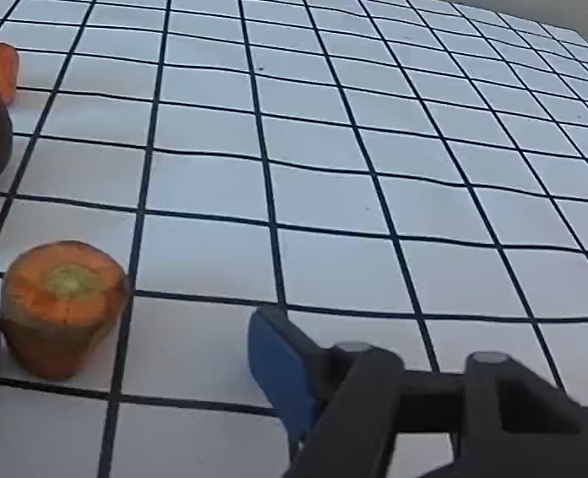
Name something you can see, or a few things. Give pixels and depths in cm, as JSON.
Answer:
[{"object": "carrot stub", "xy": [62, 306], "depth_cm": 13.0}]

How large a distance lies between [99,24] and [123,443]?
26.7cm

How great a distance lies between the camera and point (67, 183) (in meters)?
0.22

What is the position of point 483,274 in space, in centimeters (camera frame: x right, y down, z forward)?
(7.4, 1.4, 23.6)

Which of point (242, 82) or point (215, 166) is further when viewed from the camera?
point (242, 82)

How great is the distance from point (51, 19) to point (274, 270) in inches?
8.85

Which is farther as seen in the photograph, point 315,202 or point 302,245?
point 315,202

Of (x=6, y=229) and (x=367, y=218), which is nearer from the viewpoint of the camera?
(x=6, y=229)

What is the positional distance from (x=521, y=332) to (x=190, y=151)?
14.9cm

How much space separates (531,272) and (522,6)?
1.295ft

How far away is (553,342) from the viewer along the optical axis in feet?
0.70

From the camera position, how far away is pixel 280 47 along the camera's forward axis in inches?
14.11

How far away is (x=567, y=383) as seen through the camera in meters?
0.20

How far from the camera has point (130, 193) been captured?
0.739 feet

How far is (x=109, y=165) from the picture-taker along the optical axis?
0.24 metres

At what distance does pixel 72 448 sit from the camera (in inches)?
5.63

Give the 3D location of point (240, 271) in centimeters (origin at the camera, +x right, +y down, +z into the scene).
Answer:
(-1.7, 1.1, 20.7)

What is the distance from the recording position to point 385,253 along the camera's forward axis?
0.764 feet
